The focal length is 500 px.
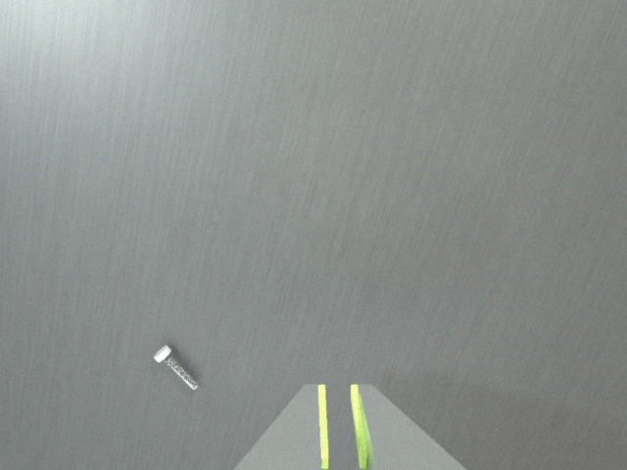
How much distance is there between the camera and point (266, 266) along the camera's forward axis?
20.0 centimetres

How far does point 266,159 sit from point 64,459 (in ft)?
0.56

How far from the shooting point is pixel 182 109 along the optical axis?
181 mm

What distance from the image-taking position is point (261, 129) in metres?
0.18

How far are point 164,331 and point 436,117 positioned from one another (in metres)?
0.14

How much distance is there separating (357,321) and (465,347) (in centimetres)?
4.7

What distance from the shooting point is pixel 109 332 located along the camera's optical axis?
20.9 cm

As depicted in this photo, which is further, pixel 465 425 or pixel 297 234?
pixel 465 425

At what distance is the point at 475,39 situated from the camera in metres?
0.17

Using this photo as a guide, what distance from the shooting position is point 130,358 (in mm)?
213

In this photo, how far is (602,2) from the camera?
0.17 meters

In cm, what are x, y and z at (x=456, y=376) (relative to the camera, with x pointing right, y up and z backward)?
(6.1, -6.1, -21.4)

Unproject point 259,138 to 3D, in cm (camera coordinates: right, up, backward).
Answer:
(-2.0, 3.6, -18.4)

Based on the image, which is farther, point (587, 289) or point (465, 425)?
point (465, 425)

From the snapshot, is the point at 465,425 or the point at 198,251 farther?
the point at 465,425

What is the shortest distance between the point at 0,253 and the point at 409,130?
167mm

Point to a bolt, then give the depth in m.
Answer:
[174,365], 0.209 m

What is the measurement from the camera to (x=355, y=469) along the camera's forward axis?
230mm
